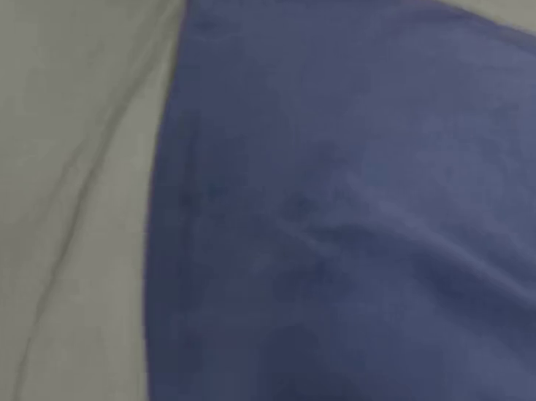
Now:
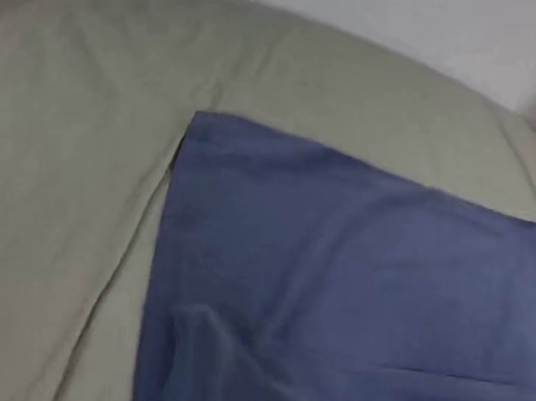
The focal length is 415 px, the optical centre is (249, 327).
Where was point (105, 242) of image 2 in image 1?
[132, 53]
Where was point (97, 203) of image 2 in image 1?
[117, 27]
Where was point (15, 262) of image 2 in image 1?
[33, 86]
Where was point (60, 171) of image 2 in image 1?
[72, 12]
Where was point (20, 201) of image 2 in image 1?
[33, 41]
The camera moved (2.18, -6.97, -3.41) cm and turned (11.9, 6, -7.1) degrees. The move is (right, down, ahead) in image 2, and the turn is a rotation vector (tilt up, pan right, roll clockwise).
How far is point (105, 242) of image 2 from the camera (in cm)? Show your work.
Same point in image 1: (132, 53)
Lens distortion: too large to triangulate
Depth by eye ≈ 26.4 cm
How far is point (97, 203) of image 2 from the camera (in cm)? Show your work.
Same point in image 1: (117, 27)
Lens distortion: too large to triangulate
Depth by eye ≈ 28.1 cm
